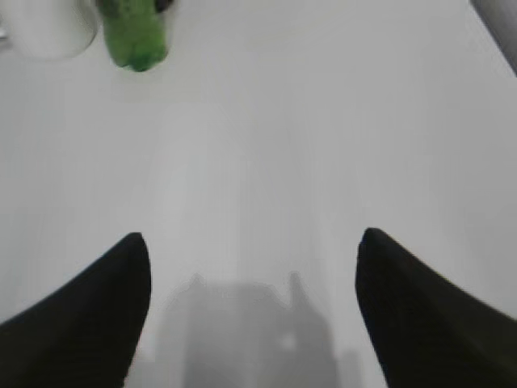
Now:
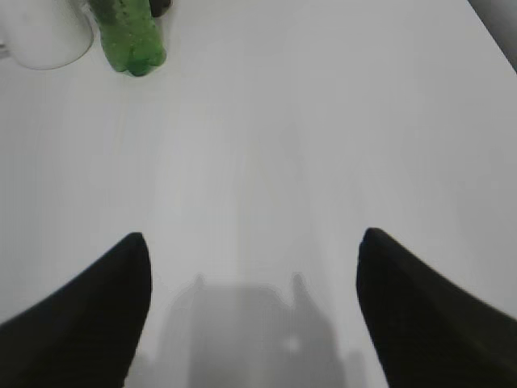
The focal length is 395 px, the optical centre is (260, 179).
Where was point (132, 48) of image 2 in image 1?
[134, 43]
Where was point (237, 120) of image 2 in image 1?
[238, 117]
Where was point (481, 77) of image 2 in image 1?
[483, 79]
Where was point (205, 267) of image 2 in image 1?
[203, 265]
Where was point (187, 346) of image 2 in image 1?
[184, 342]
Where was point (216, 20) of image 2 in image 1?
[219, 17]
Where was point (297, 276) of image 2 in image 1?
[294, 275]
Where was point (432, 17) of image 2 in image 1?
[435, 18]
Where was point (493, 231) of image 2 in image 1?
[491, 234]
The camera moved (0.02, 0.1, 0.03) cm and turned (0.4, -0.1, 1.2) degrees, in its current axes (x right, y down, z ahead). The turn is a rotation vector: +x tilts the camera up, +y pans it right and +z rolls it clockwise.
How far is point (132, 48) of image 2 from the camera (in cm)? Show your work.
Same point in image 1: (134, 43)
Lens distortion: small
With the camera's turn undone = (134, 43) rotated by (-0.4, 0.1, -1.2) degrees = (132, 49)
Disparity in y = 49 - 48 = 1 px, too small to triangulate
Estimated depth ≈ 37.6 cm
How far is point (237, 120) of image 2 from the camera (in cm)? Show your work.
Same point in image 1: (238, 117)
Lens distortion: small
With the camera's turn undone = (238, 117) rotated by (-0.4, 0.1, -1.2) degrees = (237, 120)
Disparity in x = 237 - 237 = 0 px, too small to triangulate
Estimated depth ≈ 36.4 cm
